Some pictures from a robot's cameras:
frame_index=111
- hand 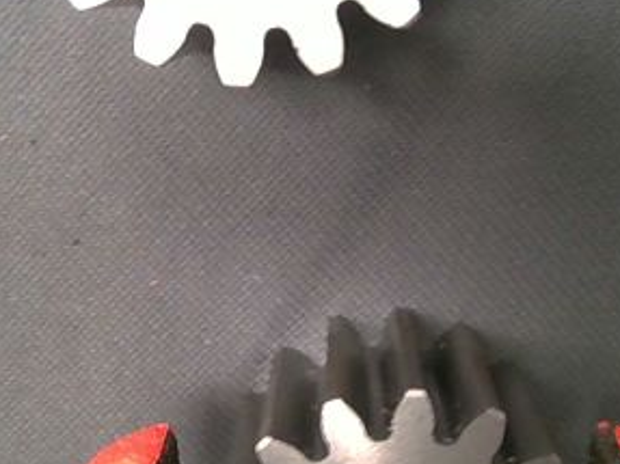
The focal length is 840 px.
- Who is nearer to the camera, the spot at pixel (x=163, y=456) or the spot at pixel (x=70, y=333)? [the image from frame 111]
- The spot at pixel (x=163, y=456)
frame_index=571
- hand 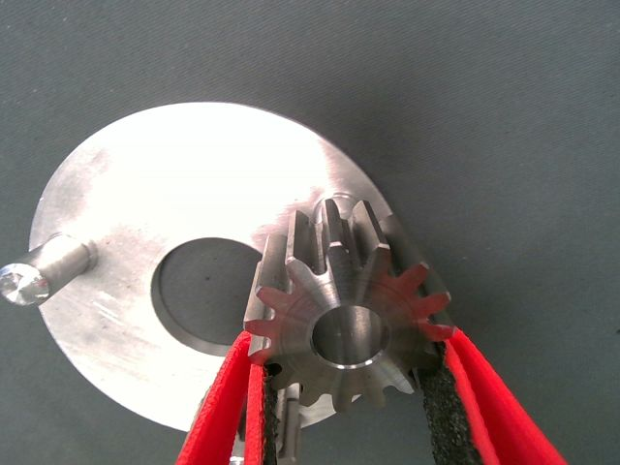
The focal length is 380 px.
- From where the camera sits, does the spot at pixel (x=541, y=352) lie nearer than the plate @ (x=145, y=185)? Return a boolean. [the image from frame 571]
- False
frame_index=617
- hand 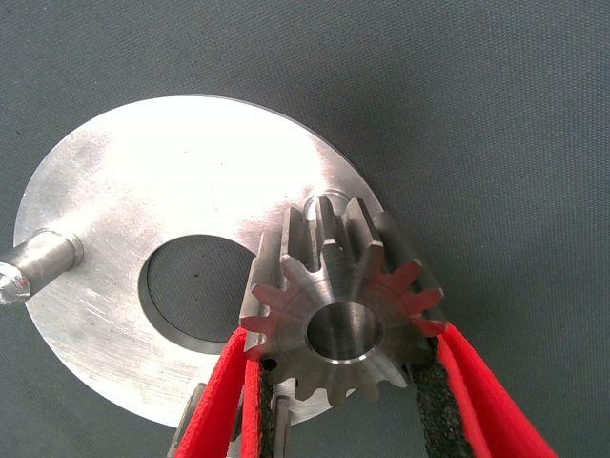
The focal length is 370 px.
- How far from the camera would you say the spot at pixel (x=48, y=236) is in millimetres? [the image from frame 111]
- Around 109 mm
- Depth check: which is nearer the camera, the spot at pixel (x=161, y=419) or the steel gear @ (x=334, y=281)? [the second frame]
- The steel gear @ (x=334, y=281)
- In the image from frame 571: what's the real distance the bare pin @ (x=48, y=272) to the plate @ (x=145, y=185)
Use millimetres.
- Around 38 mm
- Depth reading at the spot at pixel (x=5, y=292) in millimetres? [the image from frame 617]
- Around 100 mm
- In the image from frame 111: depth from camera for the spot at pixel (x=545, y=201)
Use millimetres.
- Around 106 mm
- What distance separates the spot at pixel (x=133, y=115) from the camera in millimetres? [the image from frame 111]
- Around 105 mm
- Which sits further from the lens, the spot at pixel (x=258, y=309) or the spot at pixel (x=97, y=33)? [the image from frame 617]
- The spot at pixel (x=97, y=33)
